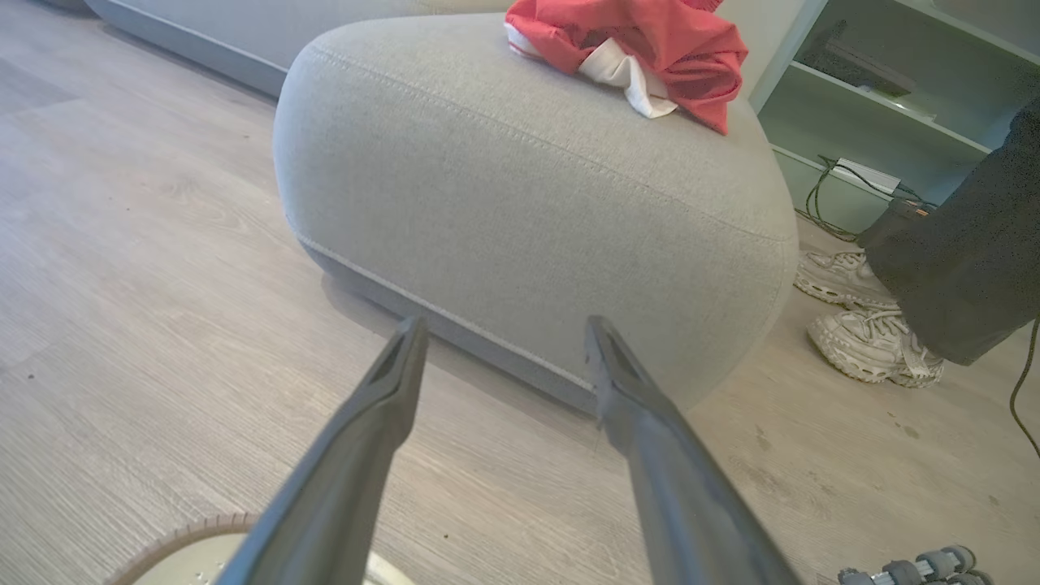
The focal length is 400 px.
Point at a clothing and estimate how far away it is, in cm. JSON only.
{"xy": [650, 40], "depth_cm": 36.0}
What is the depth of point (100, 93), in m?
0.833
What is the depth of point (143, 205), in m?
0.629
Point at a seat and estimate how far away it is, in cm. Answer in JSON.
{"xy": [504, 188], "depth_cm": 36.4}
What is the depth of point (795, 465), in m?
0.590
